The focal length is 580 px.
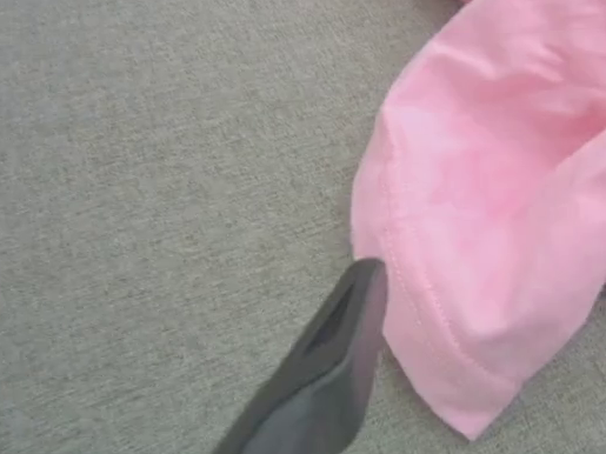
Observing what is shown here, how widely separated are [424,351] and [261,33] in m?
0.15

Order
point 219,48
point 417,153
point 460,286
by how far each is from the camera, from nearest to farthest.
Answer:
point 460,286 → point 417,153 → point 219,48

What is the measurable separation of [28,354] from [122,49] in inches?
4.81

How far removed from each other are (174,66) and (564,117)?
145 millimetres

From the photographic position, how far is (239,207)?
196mm

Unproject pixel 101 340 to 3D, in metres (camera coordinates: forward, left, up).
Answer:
(0.177, 0.052, -0.031)

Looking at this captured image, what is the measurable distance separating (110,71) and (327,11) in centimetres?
8.5

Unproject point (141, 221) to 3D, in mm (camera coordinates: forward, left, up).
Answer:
(198, 47, 2)

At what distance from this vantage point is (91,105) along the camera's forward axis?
23.0 cm

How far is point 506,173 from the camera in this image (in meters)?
0.17

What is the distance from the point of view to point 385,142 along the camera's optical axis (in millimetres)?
169

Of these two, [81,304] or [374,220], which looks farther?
[81,304]

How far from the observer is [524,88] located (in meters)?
0.17

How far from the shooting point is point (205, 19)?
9.96 inches

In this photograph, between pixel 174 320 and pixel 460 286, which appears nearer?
pixel 460 286

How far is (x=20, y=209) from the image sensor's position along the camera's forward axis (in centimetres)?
20.6

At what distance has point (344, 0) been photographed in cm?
25.3

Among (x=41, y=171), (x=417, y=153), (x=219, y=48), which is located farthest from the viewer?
(x=219, y=48)

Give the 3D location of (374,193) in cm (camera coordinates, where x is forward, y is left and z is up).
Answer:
(16.4, -2.0, 1.0)

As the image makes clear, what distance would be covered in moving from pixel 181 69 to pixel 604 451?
19.6cm

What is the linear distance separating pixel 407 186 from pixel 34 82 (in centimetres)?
15.1

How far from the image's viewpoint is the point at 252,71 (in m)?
0.23

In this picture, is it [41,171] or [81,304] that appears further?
[41,171]
